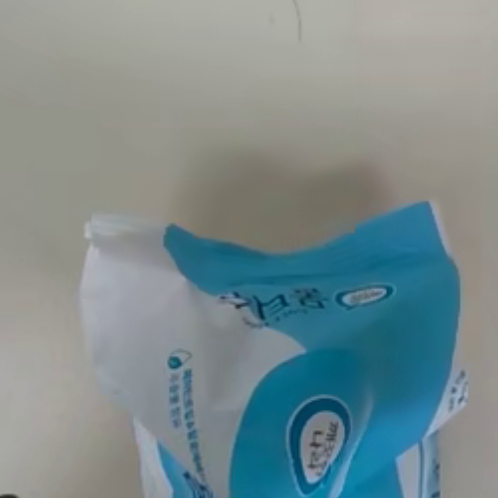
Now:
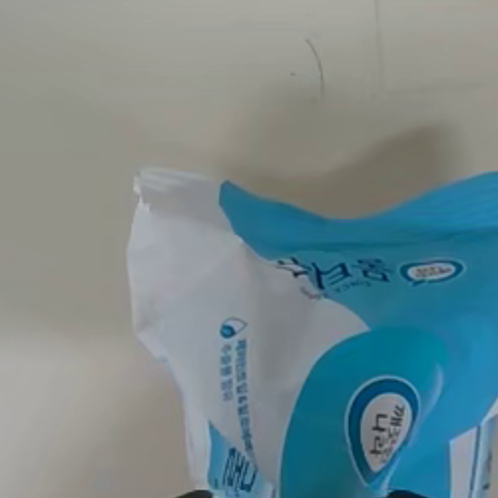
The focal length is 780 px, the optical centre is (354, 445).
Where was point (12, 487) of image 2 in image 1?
out of view
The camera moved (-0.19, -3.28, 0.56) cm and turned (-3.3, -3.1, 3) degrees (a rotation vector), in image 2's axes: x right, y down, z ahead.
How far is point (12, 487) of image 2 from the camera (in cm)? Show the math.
Same point in image 1: out of view, so can't triangulate
Depth by eye ≈ 19.3 cm
